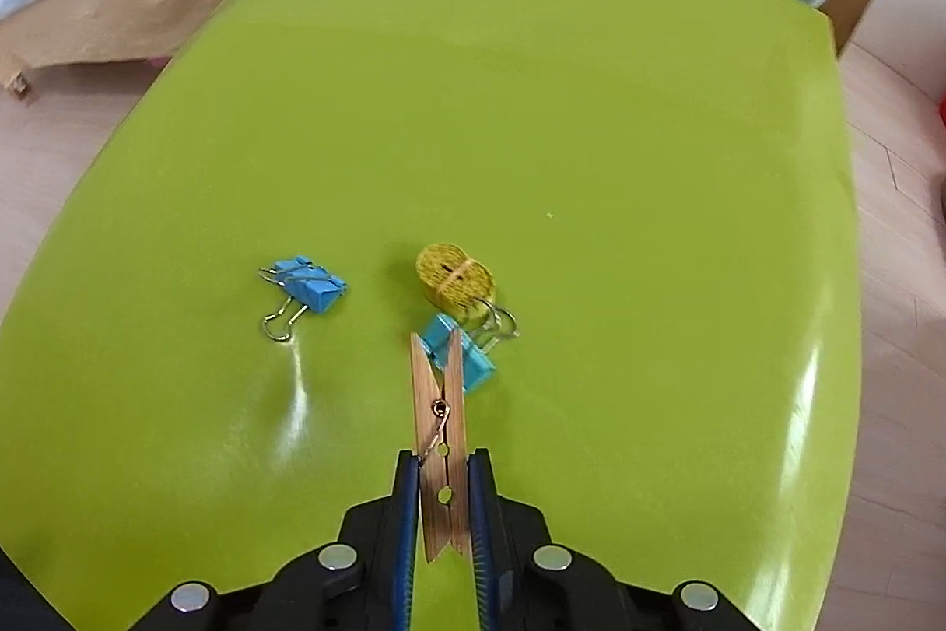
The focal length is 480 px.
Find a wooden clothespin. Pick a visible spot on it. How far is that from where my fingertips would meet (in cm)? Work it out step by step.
Where the fingertips would meet: at (442, 480), depth ≈ 12.9 cm
Wooden clothespin: at (436, 408), depth ≈ 12.1 cm
Forward = object depth − fingertip depth = 12.1 − 12.9 = -0.8 cm
Right of the fingertips ≈ -0.2 cm
Down from the fingertips ≈ -2.1 cm
Straight-line distance = √(forward² + right² + down²) = √((-0.8)² + (-0.2)² + (-2.1)²) = 2.3 cm
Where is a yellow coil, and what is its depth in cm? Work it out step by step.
Pixel: (453, 278)
Edges: (418, 254), (481, 301)
Apparent span = √((481 − 418)² + (301 − 254)²) = 79 px
Actual span ≈ 2.9 cm
Depth = focal length × actual span ÷ apparent span = 480 × 2.9 ÷ 79 = 17.6 cm
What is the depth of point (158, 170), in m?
0.212
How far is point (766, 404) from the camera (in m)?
0.157
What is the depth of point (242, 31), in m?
0.247
